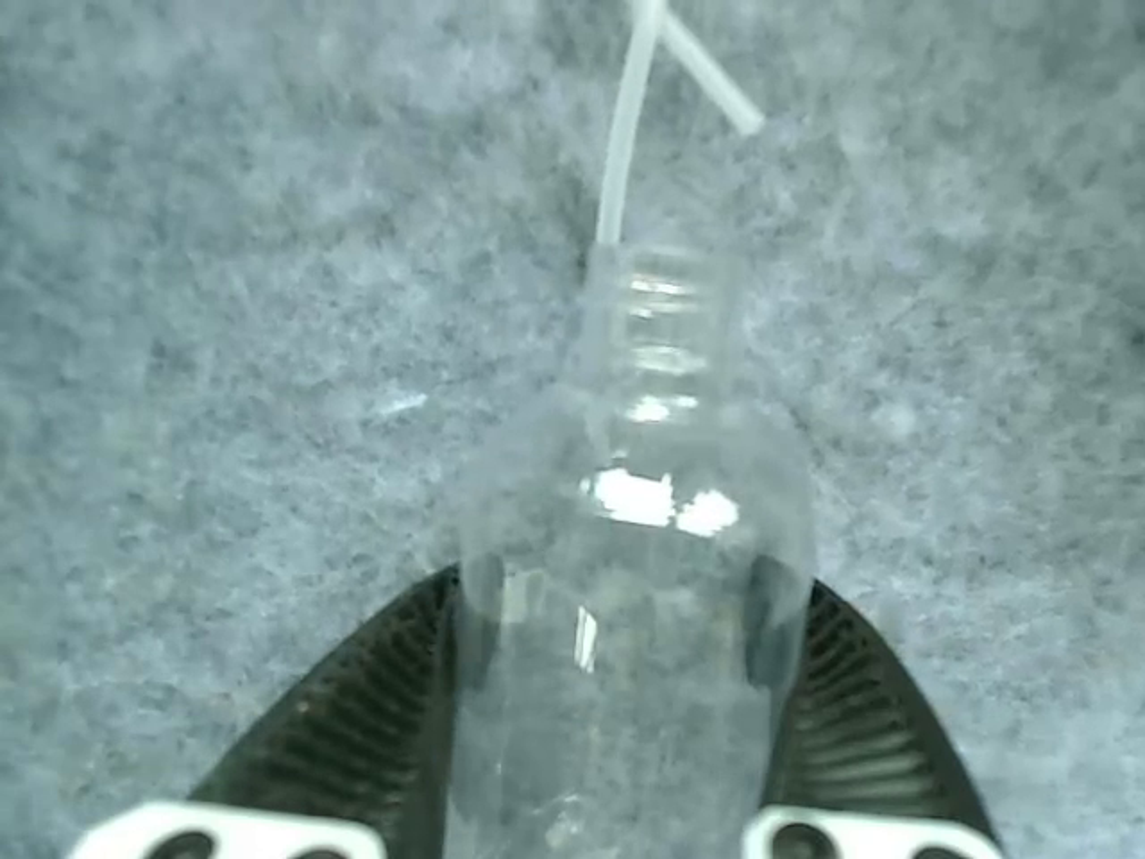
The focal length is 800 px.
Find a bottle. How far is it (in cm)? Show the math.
Location: (637, 546)
Opposite edges: (461, 548), (812, 565)
Apparent size = √((812 − 461)² + (565 − 548)²) = 351 px
True size ≈ 4.8 cm
Depth = focal length × true size ÷ apparent size = 800 × 4.8 ÷ 351 = 10.9 cm
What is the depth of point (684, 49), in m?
0.11
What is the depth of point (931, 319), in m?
0.11
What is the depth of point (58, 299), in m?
0.11
